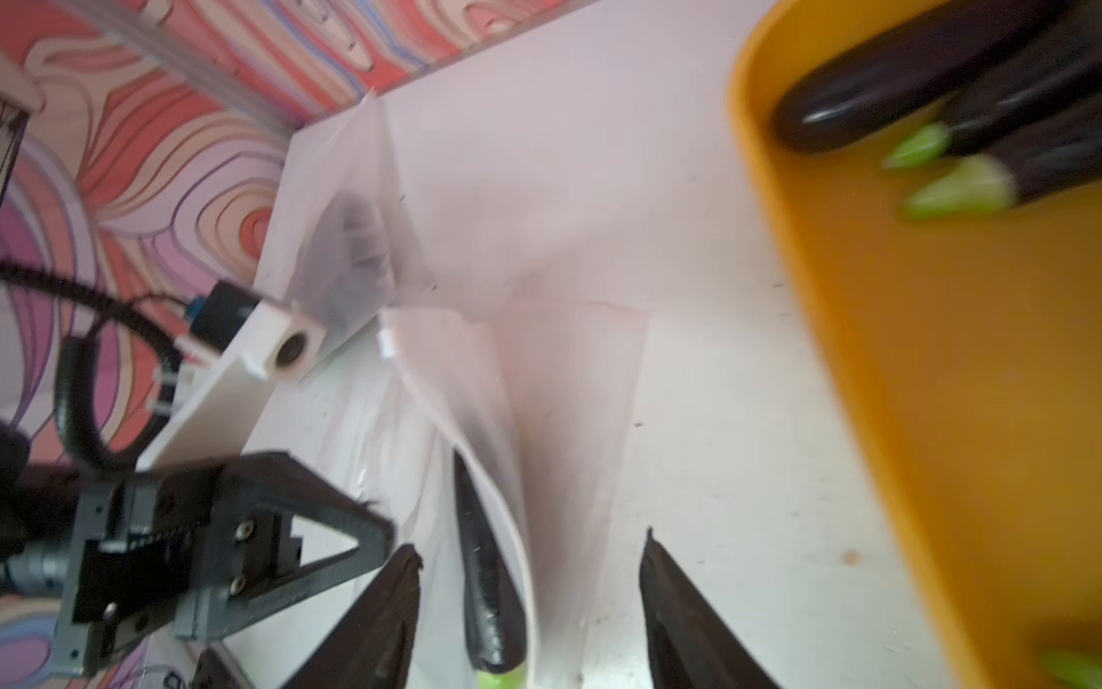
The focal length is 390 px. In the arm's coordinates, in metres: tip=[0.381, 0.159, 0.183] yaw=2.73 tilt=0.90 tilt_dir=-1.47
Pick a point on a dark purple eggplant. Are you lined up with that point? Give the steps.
Dark purple eggplant: pixel (924, 58)
Going straight down, the gripper lands at: (681, 507)
Error right in the picture ≈ 0.140 m
Error up in the picture ≈ 0.201 m
Picture right, in the arm's axes = (cos(yaw), sin(yaw)) = (cos(2.73), sin(2.73)) = (-0.916, 0.400)
Picture up, in the arm's axes = (-sin(yaw), cos(yaw)) = (-0.400, -0.916)
Move = error right × picture right + error up × picture up = 0.140 × (-0.916, 0.400) + 0.201 × (-0.400, -0.916) = (-0.209, -0.128) m
Goal = tip + move = (0.381, 0.159) + (-0.209, -0.128) = (0.172, 0.031) m
Length of the move = √((-0.209)² + (-0.128)²) = 0.245 m
Lined up (within 0.02 m)? 0.245 ≥ 0.02, so no
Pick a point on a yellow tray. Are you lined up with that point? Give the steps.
Yellow tray: pixel (954, 312)
Going straight down, the gripper lands at: (681, 507)
Error right in the picture ≈ 0.136 m
Error up in the picture ≈ 0.090 m
Picture right, in the arm's axes = (cos(yaw), sin(yaw)) = (cos(2.73), sin(2.73)) = (-0.916, 0.400)
Picture up, in the arm's axes = (-sin(yaw), cos(yaw)) = (-0.400, -0.916)
Move = error right × picture right + error up × picture up = 0.136 × (-0.916, 0.400) + 0.090 × (-0.400, -0.916) = (-0.161, -0.028) m
Goal = tip + move = (0.381, 0.159) + (-0.161, -0.028) = (0.220, 0.131) m
Length of the move = √((-0.161)² + (-0.028)²) = 0.163 m
Lined up (within 0.02 m)? 0.163 ≥ 0.02, so no
